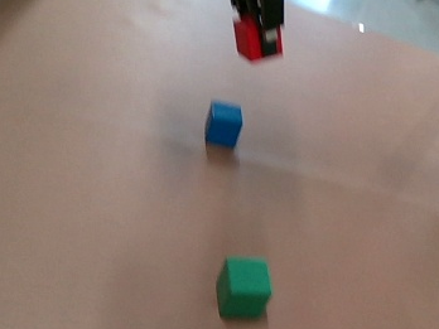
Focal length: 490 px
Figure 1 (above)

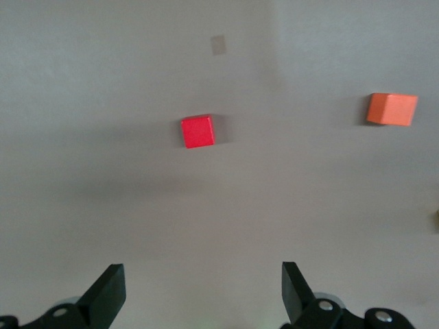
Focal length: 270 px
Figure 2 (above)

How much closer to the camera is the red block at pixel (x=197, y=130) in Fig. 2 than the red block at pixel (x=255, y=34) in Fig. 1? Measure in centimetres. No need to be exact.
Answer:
20 centimetres
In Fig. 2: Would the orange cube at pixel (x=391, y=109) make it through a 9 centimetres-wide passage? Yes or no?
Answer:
yes
